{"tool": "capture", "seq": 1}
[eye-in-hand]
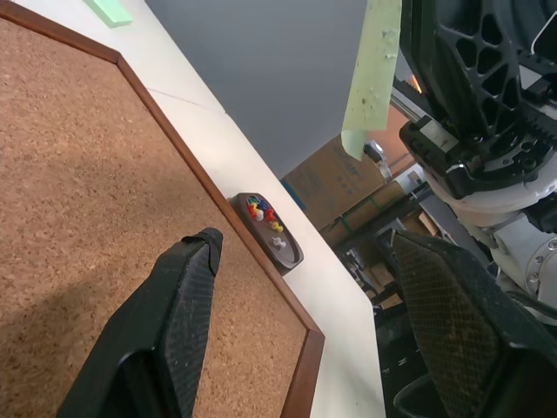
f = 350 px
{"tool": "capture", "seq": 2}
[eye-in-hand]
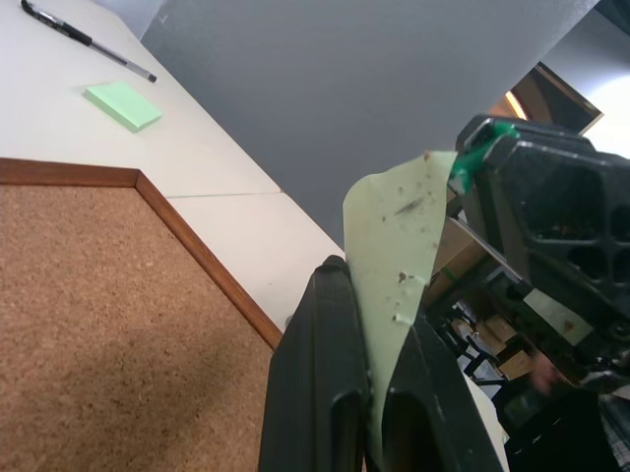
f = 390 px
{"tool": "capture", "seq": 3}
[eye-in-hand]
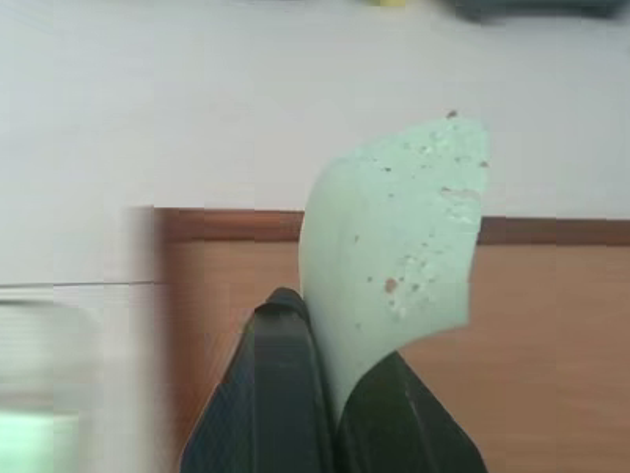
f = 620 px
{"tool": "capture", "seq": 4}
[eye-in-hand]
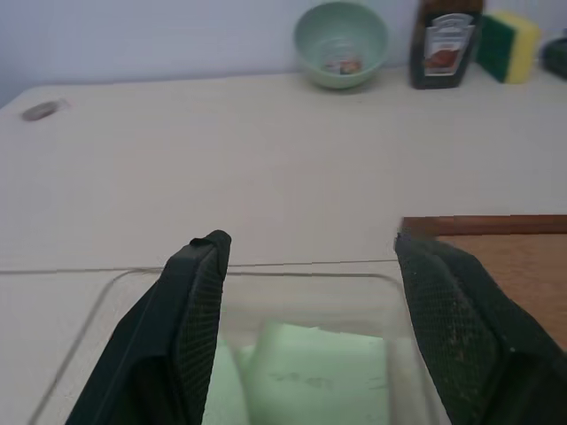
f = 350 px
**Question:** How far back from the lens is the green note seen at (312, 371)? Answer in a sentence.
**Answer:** The estimated depth of the green note seen at (312, 371) from the camera is 18.6 cm.

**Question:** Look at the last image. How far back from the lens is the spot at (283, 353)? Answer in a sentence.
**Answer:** The estimated depth of the spot at (283, 353) from the camera is 19.2 cm.

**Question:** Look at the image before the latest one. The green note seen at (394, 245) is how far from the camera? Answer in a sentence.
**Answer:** The camera sees the green note seen at (394, 245) at a depth of 7.5 cm.

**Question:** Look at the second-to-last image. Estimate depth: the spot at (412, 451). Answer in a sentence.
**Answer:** The distance from the camera to the spot at (412, 451) comes out to 6.4 cm.

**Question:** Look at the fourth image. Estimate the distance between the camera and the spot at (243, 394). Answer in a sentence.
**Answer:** Relative to the camera, the spot at (243, 394) sits at a depth of 17.3 cm.

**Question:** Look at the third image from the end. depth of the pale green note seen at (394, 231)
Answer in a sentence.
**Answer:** Measured from the camera, the pale green note seen at (394, 231) is 6.9 cm away.

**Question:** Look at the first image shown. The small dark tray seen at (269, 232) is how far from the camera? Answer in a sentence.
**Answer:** The camera is separated from the small dark tray seen at (269, 232) by 34.2 cm.

